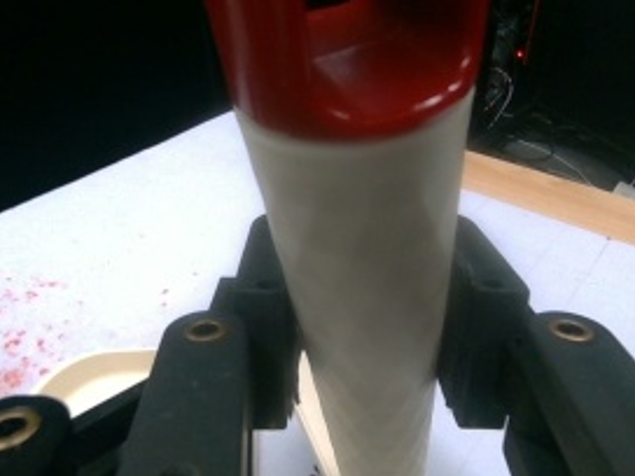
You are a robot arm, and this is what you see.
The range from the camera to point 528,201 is 0.419 m.
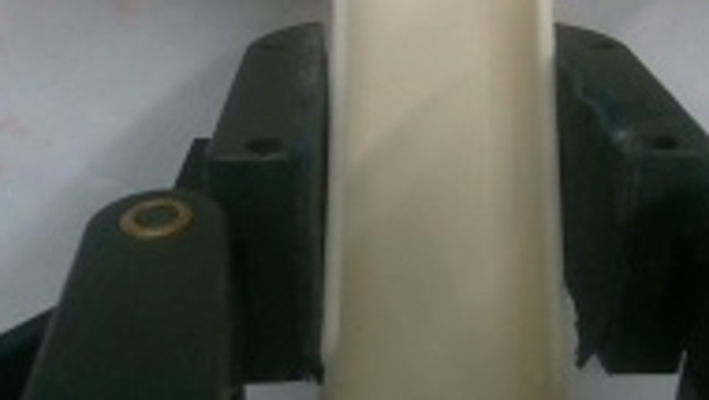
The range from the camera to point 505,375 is 0.099 m.
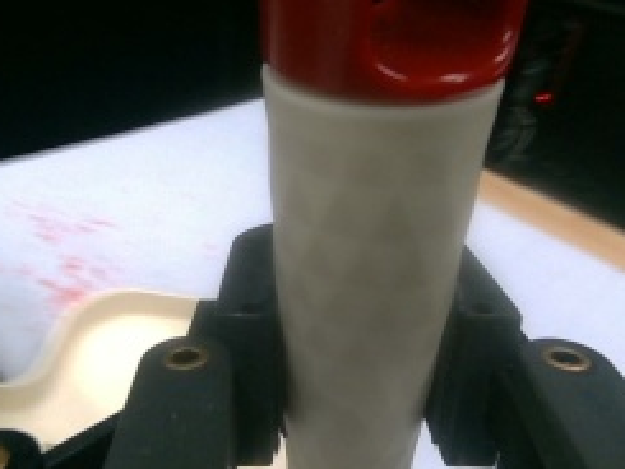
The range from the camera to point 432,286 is 0.069 m.
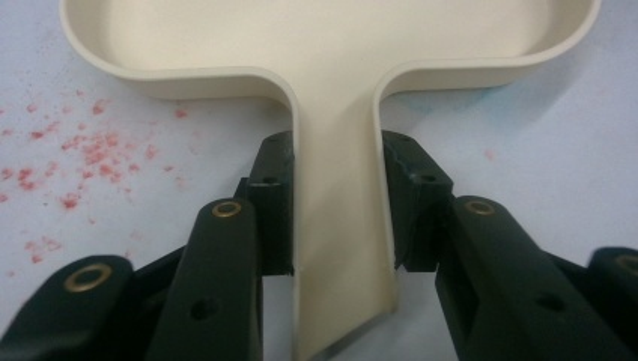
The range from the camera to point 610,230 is 0.109 m.
